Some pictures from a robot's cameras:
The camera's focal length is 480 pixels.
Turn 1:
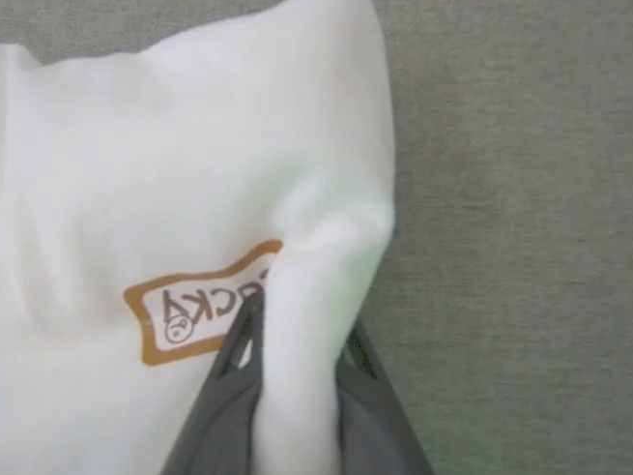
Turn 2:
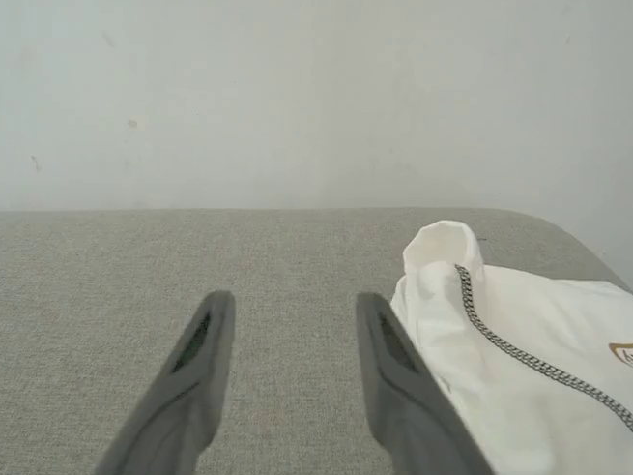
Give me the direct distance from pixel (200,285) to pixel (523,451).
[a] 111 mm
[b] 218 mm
b
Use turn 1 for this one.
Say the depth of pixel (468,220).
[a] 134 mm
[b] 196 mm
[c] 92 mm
a
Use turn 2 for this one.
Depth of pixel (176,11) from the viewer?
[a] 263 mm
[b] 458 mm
b
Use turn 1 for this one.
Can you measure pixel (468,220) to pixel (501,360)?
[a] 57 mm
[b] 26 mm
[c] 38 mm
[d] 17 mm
c
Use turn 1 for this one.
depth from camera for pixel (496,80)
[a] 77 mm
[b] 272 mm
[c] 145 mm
c
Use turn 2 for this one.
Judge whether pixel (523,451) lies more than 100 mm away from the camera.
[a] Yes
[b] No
a
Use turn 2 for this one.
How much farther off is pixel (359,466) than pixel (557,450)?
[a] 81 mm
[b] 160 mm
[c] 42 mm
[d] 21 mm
c
